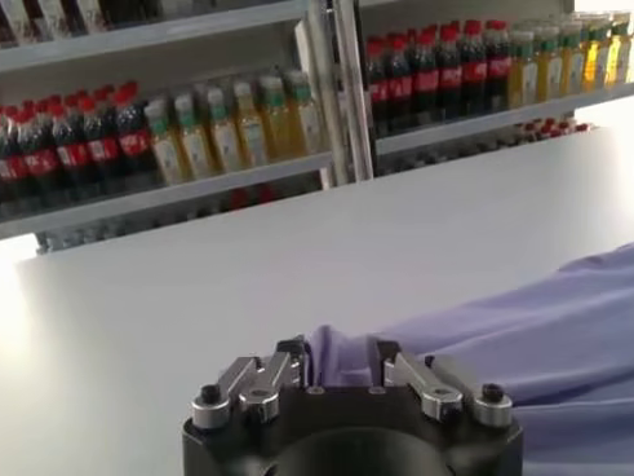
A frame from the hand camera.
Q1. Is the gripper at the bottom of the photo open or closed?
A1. The gripper is open, with a gap between its fingers.

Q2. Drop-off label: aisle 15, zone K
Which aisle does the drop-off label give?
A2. Aisle 15

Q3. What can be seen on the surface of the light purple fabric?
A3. Soft folds and wrinkles

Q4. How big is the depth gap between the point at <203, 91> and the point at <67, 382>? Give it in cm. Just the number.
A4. 89.5

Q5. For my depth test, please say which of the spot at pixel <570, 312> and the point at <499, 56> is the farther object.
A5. point at <499, 56>

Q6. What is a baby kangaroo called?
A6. A joey

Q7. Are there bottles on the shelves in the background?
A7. Yes, there are.

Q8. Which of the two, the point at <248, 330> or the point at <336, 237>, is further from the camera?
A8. point at <336, 237>

